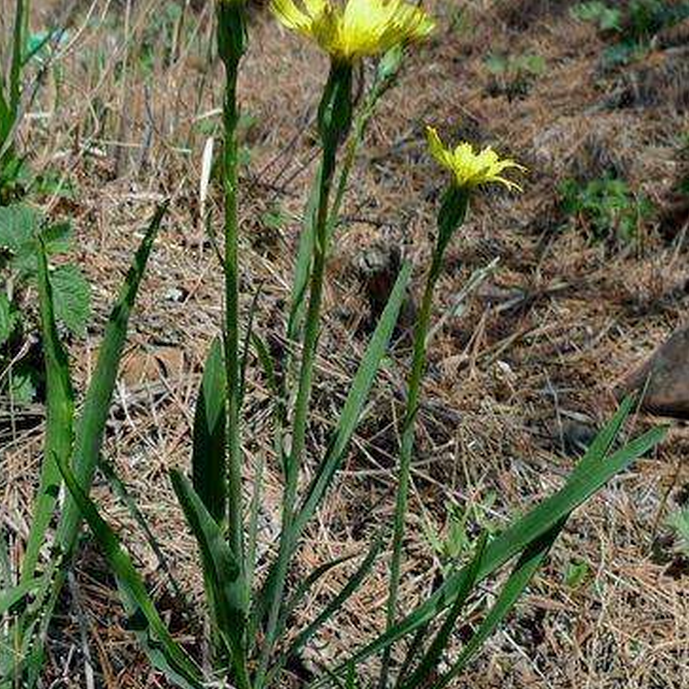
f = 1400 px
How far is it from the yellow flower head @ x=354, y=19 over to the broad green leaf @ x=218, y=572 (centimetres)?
16.9 cm
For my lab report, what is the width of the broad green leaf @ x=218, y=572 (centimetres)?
1.1 cm
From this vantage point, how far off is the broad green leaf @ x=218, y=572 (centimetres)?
41.7 cm
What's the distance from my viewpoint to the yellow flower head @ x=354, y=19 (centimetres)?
34.5 cm
